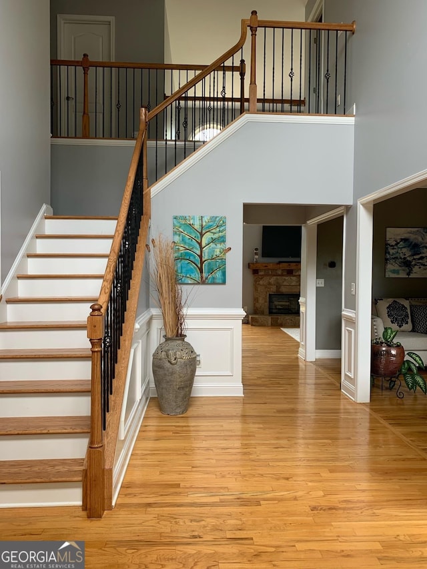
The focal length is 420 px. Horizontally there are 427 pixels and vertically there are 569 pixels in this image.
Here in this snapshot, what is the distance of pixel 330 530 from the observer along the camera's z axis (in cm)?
222

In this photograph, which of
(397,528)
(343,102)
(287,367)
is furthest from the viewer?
(287,367)

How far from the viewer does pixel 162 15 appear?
677 centimetres

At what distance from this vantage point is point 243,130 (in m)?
4.46

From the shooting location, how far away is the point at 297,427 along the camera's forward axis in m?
3.67

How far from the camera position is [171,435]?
3.47 m

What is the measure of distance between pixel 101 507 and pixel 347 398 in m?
3.02

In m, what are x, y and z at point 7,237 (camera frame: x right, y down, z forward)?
(-1.70, -0.39, 3.49)

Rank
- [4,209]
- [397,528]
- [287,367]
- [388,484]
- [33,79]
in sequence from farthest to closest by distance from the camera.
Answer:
1. [287,367]
2. [33,79]
3. [4,209]
4. [388,484]
5. [397,528]

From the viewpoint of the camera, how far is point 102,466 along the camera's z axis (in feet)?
7.50

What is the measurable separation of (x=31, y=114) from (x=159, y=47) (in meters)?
3.68

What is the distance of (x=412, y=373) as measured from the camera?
4.34 meters

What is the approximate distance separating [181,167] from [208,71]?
40.8 inches

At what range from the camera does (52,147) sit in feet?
17.2

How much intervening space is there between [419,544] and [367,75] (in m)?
3.90

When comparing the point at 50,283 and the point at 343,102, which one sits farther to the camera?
the point at 343,102

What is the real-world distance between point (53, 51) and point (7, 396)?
610 centimetres

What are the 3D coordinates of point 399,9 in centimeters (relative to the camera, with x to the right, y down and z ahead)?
(151, -223, 343)

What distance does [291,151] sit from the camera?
14.8 feet

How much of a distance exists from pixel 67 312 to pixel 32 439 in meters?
1.22

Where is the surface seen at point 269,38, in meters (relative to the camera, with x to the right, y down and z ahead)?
(1.01, -4.40, 7.57)

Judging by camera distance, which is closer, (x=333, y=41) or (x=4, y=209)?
(x=4, y=209)
